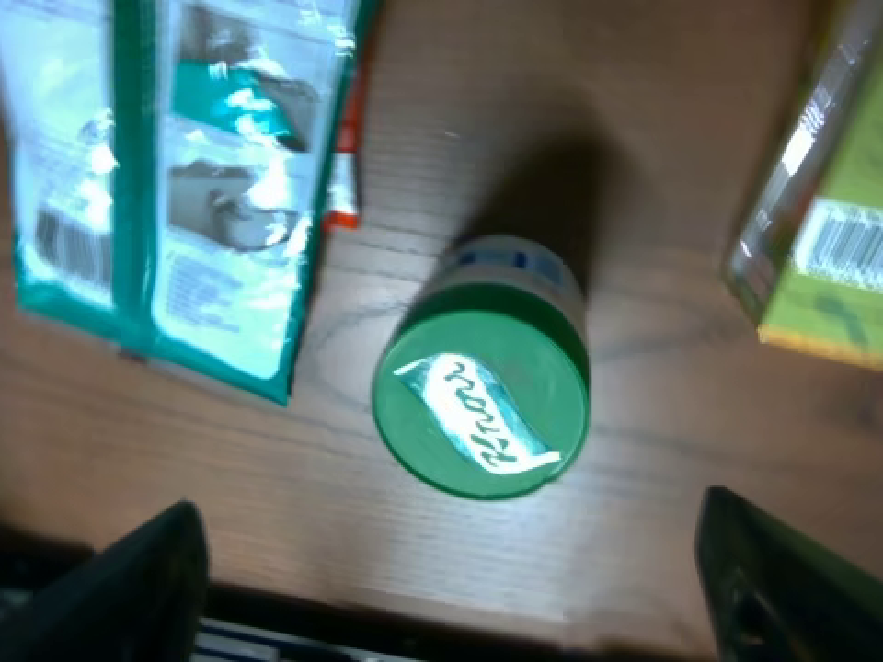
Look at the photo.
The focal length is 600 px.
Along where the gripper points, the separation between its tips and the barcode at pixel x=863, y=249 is 8.8 cm.
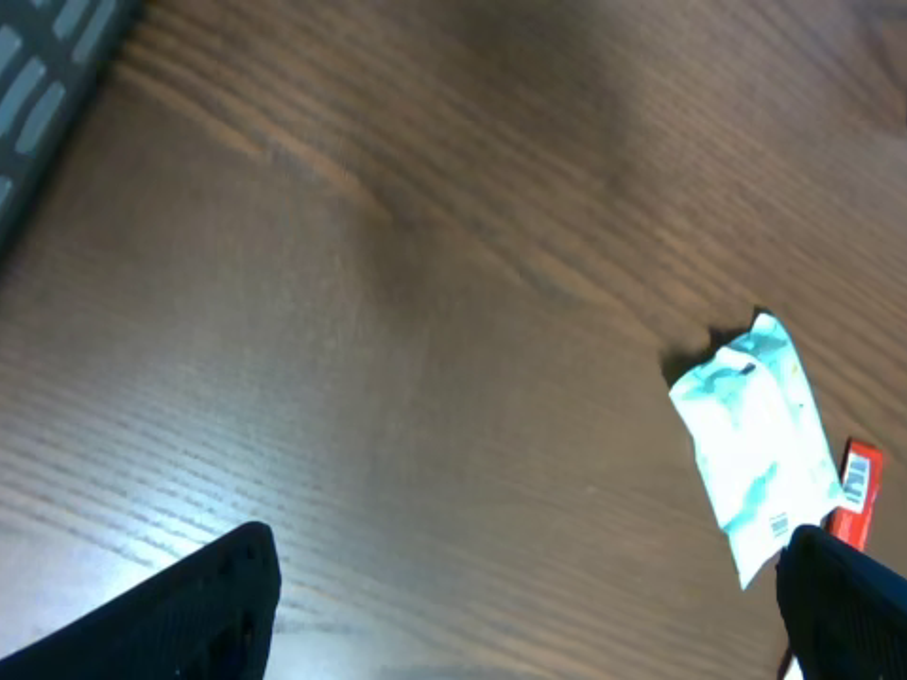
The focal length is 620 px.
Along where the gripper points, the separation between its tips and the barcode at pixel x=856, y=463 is 23.6 cm.
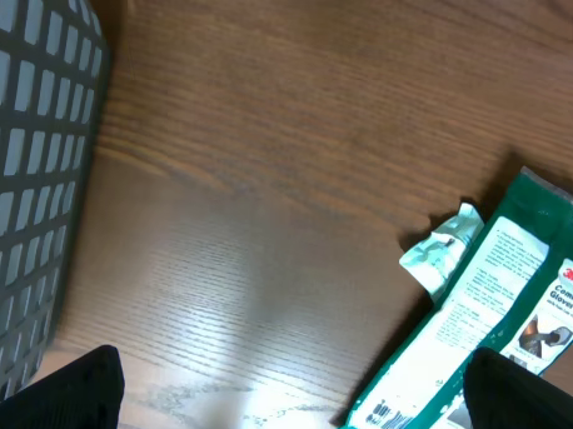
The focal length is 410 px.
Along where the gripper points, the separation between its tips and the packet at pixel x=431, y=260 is 23.9 cm.
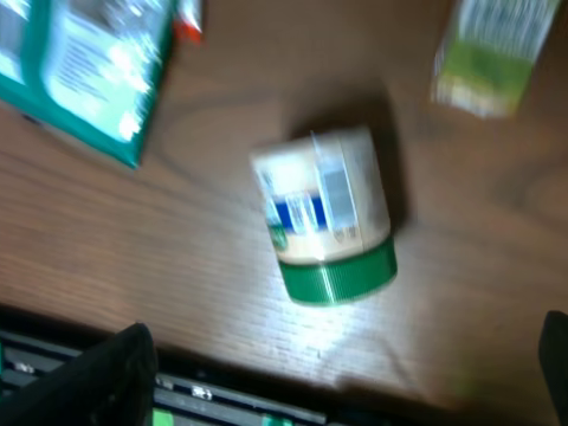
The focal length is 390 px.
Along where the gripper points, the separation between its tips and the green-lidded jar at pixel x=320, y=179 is 9.9 cm.
